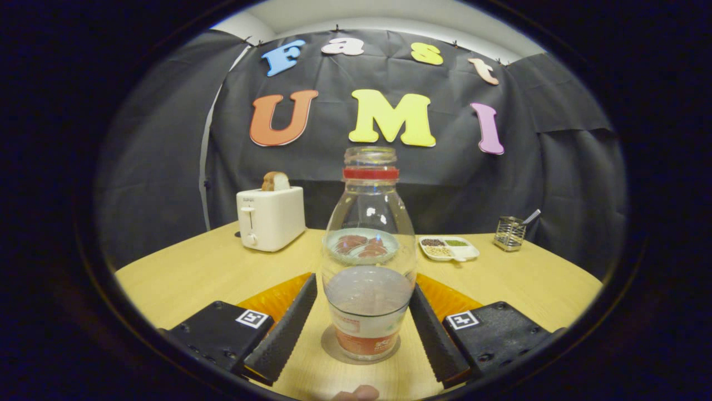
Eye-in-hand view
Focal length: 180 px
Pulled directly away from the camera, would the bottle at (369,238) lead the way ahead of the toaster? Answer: no
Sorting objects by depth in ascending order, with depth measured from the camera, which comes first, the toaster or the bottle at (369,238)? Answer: the bottle
